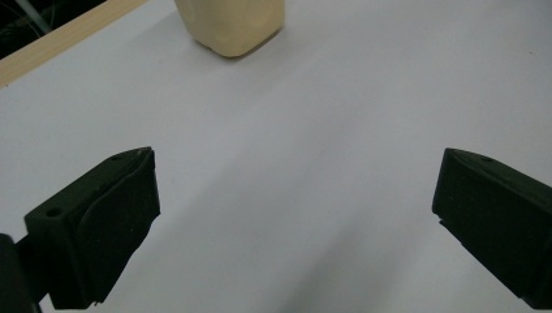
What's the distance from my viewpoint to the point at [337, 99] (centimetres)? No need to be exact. 23
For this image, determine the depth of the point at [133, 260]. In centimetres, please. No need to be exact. 18
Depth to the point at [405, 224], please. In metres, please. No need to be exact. 0.17
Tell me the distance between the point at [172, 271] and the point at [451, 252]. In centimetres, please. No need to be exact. 17
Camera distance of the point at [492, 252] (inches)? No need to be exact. 3
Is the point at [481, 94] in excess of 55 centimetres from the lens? no
